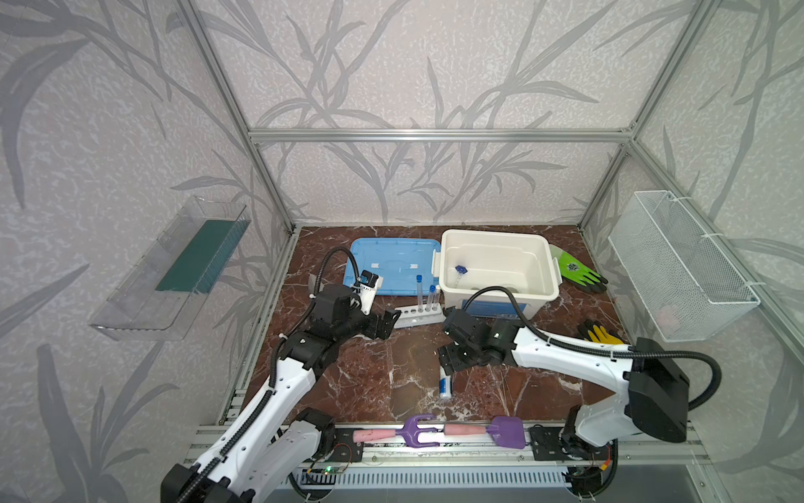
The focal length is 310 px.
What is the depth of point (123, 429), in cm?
59.3
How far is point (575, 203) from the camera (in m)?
1.222
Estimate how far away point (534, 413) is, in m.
0.808
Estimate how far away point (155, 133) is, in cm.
66.1
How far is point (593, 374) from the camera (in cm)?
47.8
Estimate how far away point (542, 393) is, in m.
0.846
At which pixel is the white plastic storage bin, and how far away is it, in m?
(467, 261), 1.087 m
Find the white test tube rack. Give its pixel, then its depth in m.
(417, 315), 0.947 m
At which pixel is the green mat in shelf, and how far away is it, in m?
(210, 250), 0.672 m
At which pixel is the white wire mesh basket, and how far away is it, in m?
(684, 298), 0.784 m
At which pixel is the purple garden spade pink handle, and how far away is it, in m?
(507, 432), 0.775 m
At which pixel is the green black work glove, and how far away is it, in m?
(571, 268), 1.094 m
